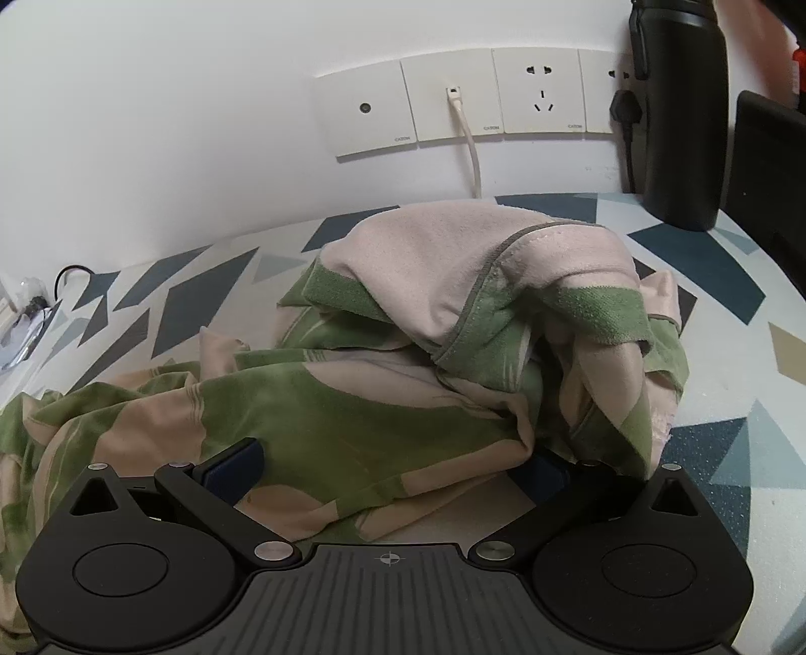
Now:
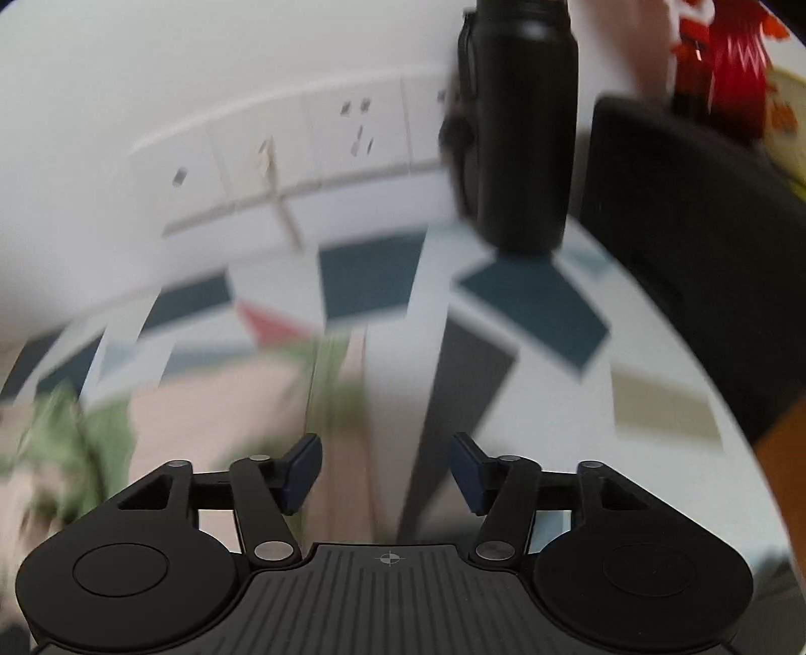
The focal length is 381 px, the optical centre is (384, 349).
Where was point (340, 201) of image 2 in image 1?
[520, 154]
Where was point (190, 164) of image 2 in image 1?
[377, 97]
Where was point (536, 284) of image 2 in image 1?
[698, 249]
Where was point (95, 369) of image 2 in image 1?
[248, 273]
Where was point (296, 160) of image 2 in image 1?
[483, 108]
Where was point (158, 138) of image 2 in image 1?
[348, 67]
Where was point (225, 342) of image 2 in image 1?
hidden
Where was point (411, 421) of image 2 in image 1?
hidden
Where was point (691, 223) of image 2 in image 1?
out of view
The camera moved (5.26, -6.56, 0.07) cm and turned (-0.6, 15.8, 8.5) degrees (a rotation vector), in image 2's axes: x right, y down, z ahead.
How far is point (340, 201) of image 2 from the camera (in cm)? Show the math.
Match in image 1: (520, 154)
Lens distortion: too large to triangulate
Depth by eye ≈ 33.3 cm
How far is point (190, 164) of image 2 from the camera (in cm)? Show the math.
Match in image 1: (377, 97)
Lens distortion: too large to triangulate
Depth by eye ≈ 27.9 cm
